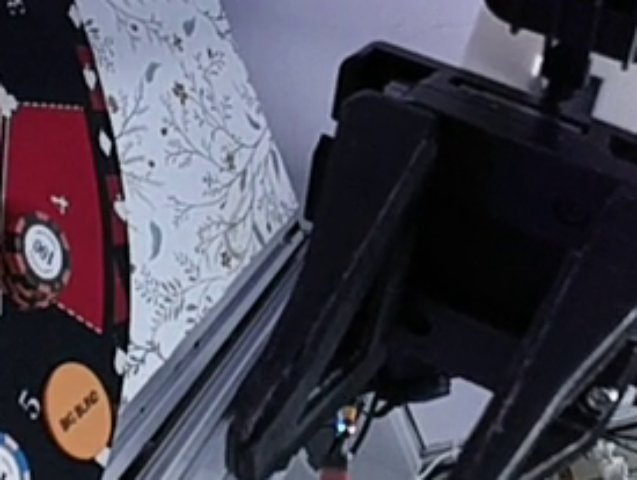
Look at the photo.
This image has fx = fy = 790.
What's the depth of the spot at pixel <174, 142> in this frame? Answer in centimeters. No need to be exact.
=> 55 cm
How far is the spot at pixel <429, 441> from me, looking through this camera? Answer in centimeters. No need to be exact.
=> 89 cm
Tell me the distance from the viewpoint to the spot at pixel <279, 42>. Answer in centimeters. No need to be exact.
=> 76 cm
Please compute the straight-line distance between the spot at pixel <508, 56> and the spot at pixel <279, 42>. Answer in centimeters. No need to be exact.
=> 61 cm
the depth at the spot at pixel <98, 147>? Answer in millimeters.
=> 457 mm
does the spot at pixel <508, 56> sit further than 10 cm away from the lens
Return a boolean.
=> true
